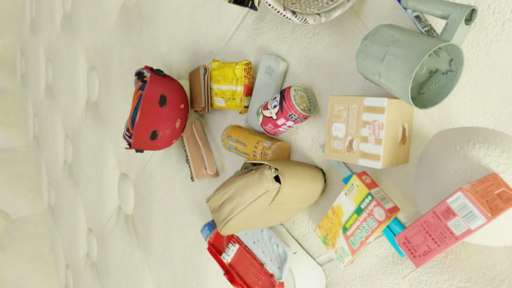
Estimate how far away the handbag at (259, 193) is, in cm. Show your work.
Edges: (206, 203), (325, 178)
True size ≈ 20.1 cm
Size in the image = √((325 − 206)² + (203 − 178)²) = 122 px
Focal length ≈ 370 px
Depth = focal length × true size ÷ size in the image = 370 × 20.1 ÷ 122 = 61.0 cm
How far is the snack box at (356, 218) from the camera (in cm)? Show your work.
Edges: (381, 188), (324, 246)
True size ≈ 12.5 cm
Size in the image = √((381 − 324)² + (246 − 188)²) = 81 px
Depth = focal length × true size ÷ size in the image = 370 × 12.5 ÷ 81 = 57.1 cm
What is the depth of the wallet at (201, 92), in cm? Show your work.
Edges: (199, 65), (200, 114)
True size ≈ 11.2 cm
Size in the image = √((200 − 199)² + (114 − 65)²) = 49 px
Depth = focal length × true size ÷ size in the image = 370 × 11.2 ÷ 49 = 84.6 cm
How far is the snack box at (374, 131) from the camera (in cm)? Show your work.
Edges: (325, 130), (412, 130)
True size ≈ 12.3 cm
Size in the image = 412 − 325 = 87 px
Depth = focal length × true size ÷ size in the image = 370 × 12.3 ÷ 87 = 52.3 cm
